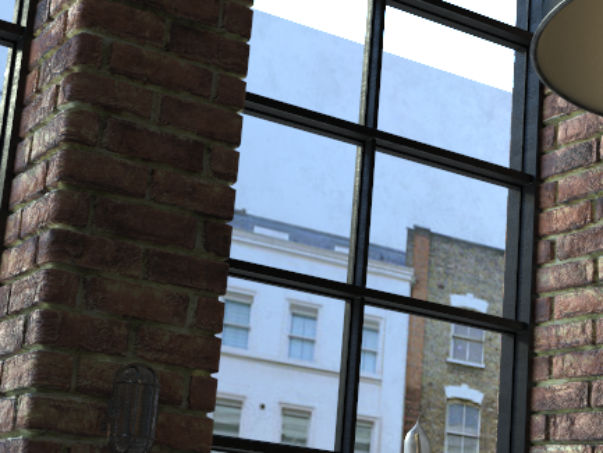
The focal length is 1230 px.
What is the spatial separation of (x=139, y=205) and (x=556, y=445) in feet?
3.66

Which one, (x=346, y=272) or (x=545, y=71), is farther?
(x=346, y=272)

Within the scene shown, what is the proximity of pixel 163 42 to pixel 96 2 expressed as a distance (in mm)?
136

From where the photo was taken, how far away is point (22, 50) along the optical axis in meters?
2.20

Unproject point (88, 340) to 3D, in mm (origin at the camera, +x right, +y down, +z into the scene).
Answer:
(-333, 179, 1901)

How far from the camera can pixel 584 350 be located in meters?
2.60

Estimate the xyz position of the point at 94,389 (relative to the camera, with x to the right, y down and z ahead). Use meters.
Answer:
(-0.32, 0.25, 1.89)

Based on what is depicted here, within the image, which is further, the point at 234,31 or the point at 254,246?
the point at 254,246

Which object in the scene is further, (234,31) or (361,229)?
(361,229)

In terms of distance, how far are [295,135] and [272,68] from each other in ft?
0.48

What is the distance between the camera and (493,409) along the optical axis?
268 centimetres

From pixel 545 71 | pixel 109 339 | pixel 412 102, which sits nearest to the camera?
pixel 545 71

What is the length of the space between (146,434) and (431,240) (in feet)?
3.30

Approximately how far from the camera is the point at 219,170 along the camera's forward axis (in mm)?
2085

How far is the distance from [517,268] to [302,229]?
1.87ft

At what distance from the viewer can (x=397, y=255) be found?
2622 millimetres

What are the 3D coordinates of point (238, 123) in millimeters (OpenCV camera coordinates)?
(-110, -177, 2125)

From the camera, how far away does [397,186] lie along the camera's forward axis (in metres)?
2.65

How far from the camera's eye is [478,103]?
2.82 meters

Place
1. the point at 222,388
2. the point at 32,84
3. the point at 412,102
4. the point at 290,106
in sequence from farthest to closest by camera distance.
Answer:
1. the point at 412,102
2. the point at 290,106
3. the point at 222,388
4. the point at 32,84

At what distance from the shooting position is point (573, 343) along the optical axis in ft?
8.58

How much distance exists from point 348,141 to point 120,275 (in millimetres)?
799

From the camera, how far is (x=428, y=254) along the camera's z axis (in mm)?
2667
